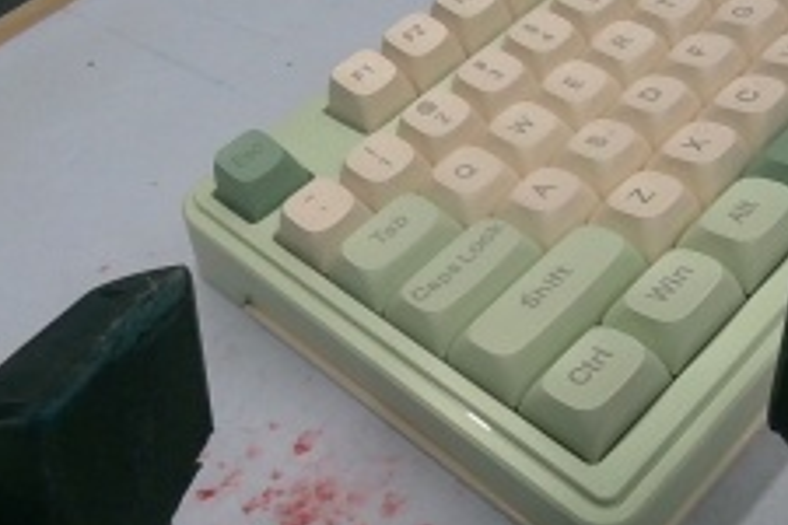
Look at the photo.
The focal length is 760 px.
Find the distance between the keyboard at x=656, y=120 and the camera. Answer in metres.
0.169 metres.

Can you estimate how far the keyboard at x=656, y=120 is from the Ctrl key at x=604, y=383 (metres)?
0.072 metres.

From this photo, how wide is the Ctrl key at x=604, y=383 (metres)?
0.021 metres.

